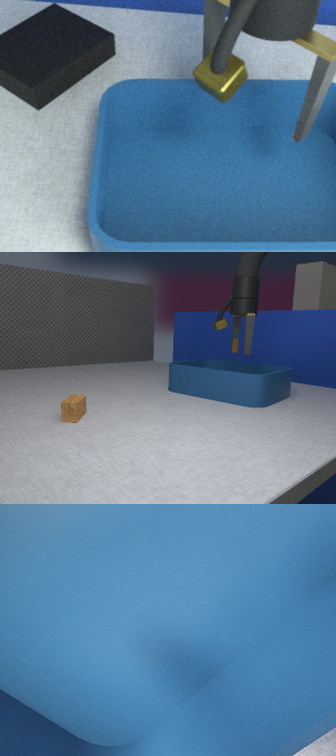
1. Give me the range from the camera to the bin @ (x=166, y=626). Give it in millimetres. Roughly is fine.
188
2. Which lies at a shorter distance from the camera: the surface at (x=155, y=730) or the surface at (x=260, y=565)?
surface at (x=260, y=565)
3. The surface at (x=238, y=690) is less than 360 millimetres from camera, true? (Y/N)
Y
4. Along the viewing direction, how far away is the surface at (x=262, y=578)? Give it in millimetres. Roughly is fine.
176
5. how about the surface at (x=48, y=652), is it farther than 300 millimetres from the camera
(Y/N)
N
